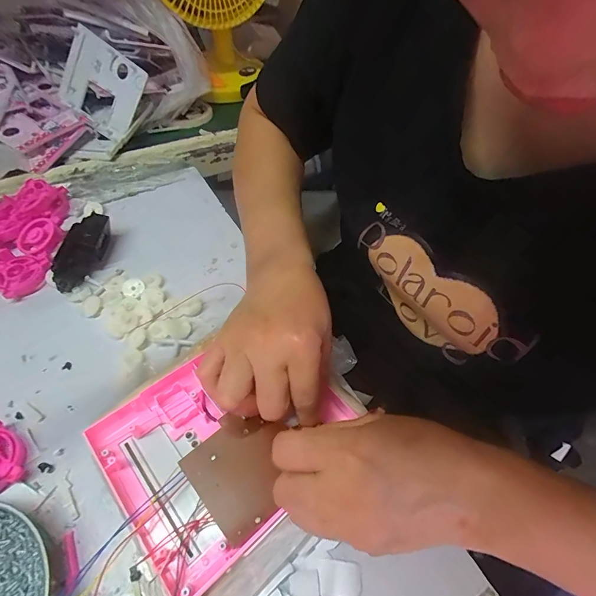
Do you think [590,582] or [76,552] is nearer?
[590,582]

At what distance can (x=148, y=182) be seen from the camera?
507mm

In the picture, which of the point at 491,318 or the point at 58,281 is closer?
the point at 491,318

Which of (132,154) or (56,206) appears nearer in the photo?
(56,206)

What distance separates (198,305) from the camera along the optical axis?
380mm

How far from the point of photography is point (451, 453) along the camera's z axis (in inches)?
7.92

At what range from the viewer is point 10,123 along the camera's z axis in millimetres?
497

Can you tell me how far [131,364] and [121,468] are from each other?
0.11 meters

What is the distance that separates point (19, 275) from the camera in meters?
0.38

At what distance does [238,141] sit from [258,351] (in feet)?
0.88

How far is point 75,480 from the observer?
0.28 m

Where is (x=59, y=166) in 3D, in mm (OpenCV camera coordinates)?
(-337, -186, 503)

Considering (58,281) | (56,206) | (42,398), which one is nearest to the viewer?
(42,398)

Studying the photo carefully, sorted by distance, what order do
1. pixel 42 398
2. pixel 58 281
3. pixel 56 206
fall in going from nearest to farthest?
pixel 42 398 → pixel 58 281 → pixel 56 206

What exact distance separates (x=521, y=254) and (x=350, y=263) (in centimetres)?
24.8

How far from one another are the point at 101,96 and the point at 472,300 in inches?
24.75

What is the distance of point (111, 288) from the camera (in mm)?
385

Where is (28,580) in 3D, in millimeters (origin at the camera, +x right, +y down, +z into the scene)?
(-176, 185, 233)

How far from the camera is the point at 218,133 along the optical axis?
0.57 metres

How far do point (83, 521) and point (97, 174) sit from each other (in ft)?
1.40

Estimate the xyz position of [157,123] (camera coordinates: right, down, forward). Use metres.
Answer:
(-0.228, -0.285, 0.580)

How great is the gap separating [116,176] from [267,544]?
48.7 cm

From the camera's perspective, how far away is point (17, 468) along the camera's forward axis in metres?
0.27
